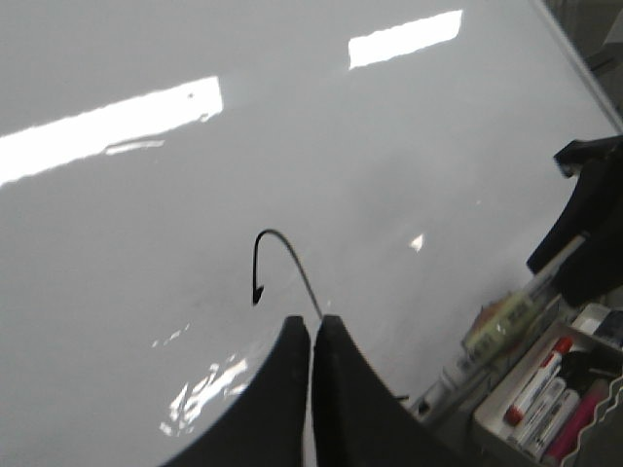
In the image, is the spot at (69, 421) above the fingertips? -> No
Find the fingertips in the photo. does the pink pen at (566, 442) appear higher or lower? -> Lower
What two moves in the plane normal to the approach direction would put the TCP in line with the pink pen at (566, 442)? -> Right 241mm; down 286mm
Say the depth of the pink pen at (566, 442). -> 452mm
